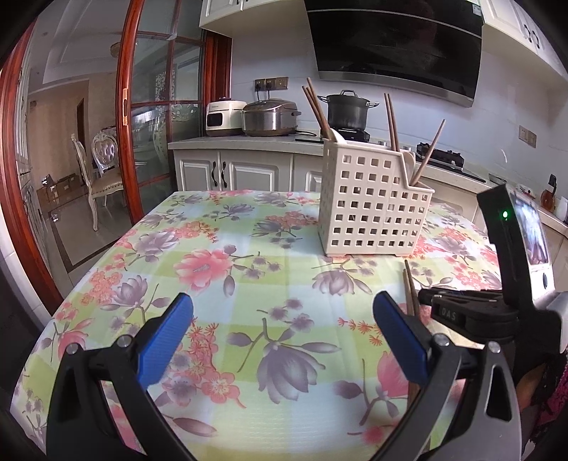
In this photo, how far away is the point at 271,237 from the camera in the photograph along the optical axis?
1.100 ft

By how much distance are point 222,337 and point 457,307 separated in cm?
19.0

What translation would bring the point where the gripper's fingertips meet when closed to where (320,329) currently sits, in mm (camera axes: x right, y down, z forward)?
(35, 54, 57)

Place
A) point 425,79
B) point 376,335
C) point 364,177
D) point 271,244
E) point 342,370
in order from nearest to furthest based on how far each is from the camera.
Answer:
point 342,370 < point 376,335 < point 364,177 < point 271,244 < point 425,79

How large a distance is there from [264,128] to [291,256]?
0.941 m

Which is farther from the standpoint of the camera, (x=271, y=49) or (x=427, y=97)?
(x=271, y=49)

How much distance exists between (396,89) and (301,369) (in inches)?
54.04

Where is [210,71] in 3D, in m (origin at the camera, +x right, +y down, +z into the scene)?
(-0.542, -1.216, 1.246)

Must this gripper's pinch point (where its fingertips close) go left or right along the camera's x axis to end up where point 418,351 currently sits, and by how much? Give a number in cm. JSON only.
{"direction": "right", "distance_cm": 5.1}

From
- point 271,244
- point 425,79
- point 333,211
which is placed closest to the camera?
point 333,211

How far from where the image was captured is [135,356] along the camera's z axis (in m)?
0.058

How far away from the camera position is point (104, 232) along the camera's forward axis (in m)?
1.775

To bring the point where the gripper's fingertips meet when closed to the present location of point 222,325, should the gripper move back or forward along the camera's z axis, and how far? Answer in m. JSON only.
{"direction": "forward", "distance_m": 0.057}

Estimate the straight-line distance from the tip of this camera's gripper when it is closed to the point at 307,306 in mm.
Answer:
96

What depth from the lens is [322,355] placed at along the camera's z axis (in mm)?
163

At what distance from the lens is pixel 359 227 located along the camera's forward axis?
10.53 inches

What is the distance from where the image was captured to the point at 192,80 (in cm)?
120.6

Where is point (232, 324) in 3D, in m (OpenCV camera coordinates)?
(-0.047, 0.085, 0.190)

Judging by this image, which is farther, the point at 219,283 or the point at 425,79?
the point at 425,79

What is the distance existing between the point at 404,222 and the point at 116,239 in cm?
226.1

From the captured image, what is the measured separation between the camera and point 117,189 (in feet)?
5.984

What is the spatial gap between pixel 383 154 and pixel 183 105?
1.542m

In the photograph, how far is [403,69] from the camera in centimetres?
75.6

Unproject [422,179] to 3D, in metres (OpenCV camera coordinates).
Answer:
(0.478, -0.185, 0.624)

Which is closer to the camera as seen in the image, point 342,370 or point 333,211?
point 342,370

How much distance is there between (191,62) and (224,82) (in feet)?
1.030

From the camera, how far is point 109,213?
7.166 feet
